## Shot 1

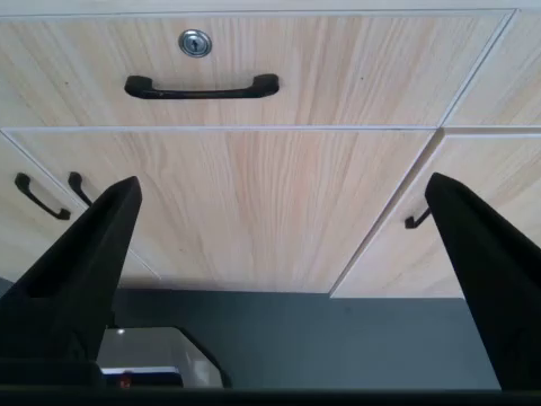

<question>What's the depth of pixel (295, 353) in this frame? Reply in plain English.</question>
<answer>The distance between the lens and pixel (295, 353) is 1005 millimetres.</answer>
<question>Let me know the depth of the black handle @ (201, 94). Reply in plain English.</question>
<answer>The estimated depth of the black handle @ (201, 94) from the camera is 297 millimetres.</answer>
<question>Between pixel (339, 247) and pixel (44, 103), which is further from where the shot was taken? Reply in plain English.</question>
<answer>Between pixel (44, 103) and pixel (339, 247), the object deeper in the scene is pixel (339, 247).</answer>
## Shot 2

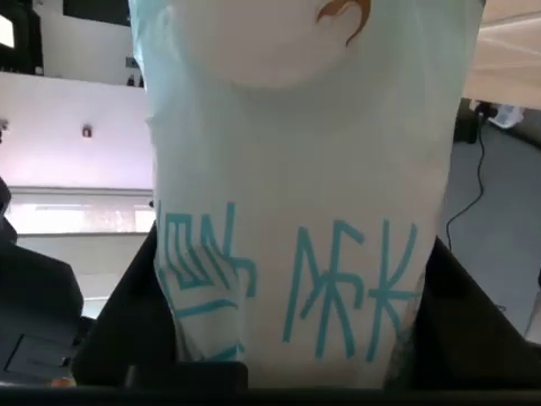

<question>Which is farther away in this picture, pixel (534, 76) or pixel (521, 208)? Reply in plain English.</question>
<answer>Comparing how far pixel (534, 76) and pixel (521, 208) are from the camera, the farther is pixel (521, 208).</answer>
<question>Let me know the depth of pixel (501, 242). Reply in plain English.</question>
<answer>Looking through the camera, pixel (501, 242) is about 1210 millimetres away.</answer>
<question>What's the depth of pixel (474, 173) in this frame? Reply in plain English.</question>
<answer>The range from the camera to pixel (474, 173) is 1308 millimetres.</answer>
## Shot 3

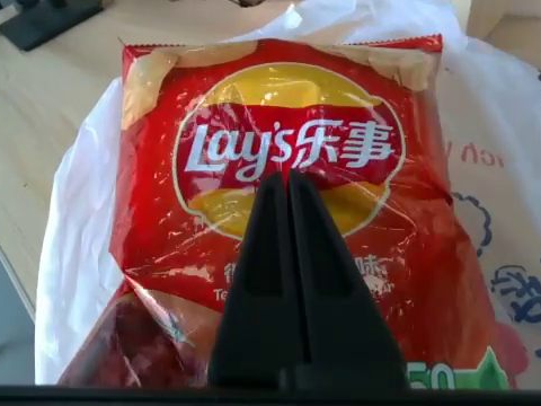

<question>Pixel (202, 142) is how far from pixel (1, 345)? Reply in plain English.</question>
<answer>The vector from pixel (1, 345) to pixel (202, 142) has a length of 1600 millimetres.</answer>
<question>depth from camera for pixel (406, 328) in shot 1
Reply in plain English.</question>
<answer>The distance from the camera to pixel (406, 328) in shot 1 is 1042 millimetres.</answer>
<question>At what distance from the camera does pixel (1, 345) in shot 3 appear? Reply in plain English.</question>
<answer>The scene depth at pixel (1, 345) in shot 3 is 1296 millimetres.</answer>
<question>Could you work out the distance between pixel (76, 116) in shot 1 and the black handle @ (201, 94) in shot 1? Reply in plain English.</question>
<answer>Pixel (76, 116) in shot 1 and the black handle @ (201, 94) in shot 1 are 135 millimetres apart.</answer>
